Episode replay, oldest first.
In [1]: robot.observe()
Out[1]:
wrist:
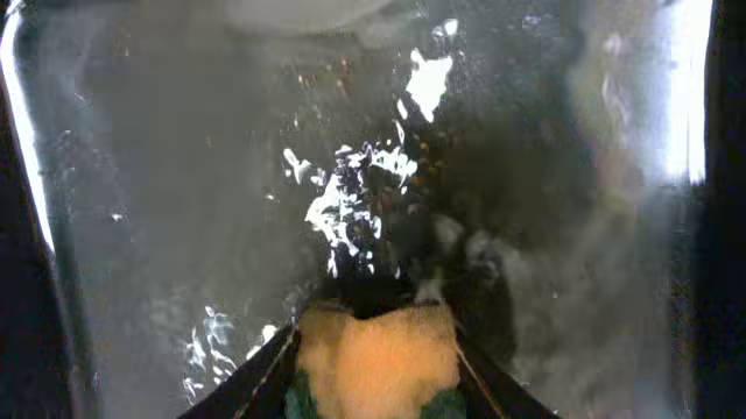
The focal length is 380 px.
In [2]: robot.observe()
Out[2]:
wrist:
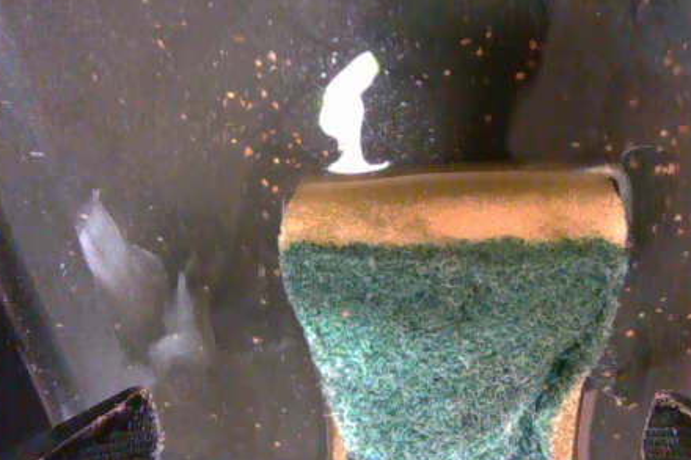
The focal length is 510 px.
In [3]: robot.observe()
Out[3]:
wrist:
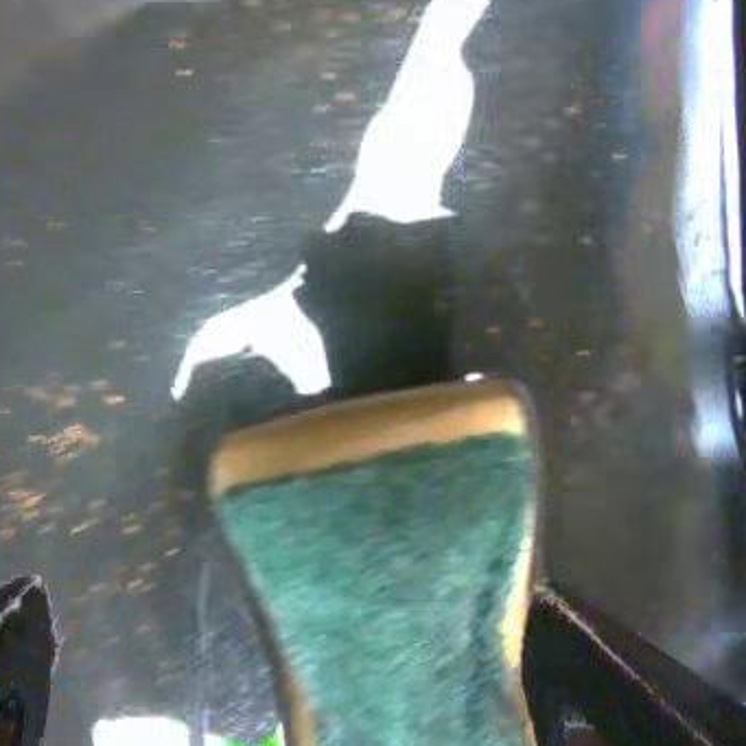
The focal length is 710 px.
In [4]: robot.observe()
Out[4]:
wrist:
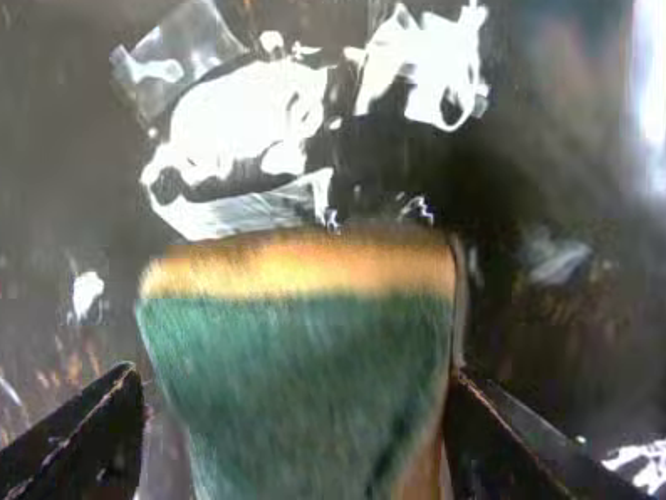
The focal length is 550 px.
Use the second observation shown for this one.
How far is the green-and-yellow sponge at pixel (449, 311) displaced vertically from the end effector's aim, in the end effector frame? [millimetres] 27 mm up.
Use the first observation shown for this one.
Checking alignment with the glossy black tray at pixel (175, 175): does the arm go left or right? For the glossy black tray at pixel (175, 175), it's left.
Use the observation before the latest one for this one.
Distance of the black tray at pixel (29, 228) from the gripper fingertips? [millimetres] 90 mm, roughly.
